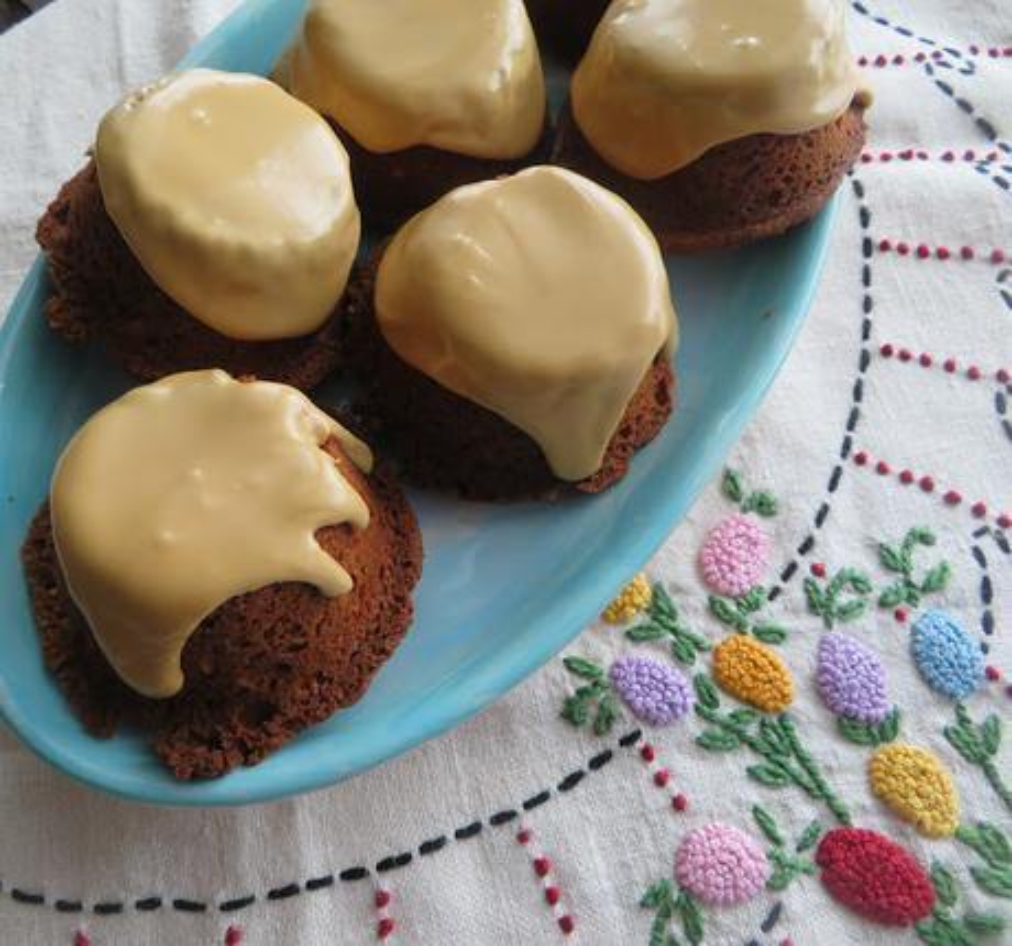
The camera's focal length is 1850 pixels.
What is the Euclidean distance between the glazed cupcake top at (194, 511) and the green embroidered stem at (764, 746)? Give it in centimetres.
12.7 centimeters.
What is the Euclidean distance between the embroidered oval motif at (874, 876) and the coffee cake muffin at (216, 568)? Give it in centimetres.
14.2 centimeters.
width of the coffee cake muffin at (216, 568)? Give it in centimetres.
6.9 centimeters.
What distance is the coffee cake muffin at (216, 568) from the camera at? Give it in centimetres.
32.0 centimeters.
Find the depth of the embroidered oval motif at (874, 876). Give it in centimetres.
35.8 centimeters.
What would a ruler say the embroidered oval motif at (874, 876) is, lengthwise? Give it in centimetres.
2.5 centimeters.
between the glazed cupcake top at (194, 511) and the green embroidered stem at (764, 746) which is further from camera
The green embroidered stem.
